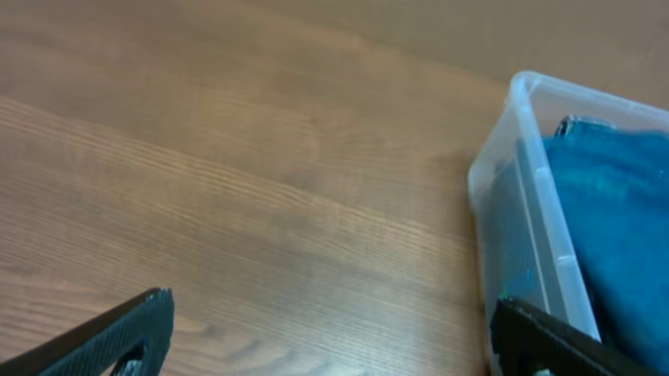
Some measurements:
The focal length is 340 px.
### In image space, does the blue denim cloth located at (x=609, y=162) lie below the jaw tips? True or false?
False.

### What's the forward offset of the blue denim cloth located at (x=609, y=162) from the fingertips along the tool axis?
Approx. 9.0 in.

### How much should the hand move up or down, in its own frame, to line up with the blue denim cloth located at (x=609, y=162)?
1.8 in down.

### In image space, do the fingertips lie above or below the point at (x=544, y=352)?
Above.

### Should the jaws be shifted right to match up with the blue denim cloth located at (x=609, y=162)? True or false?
True.

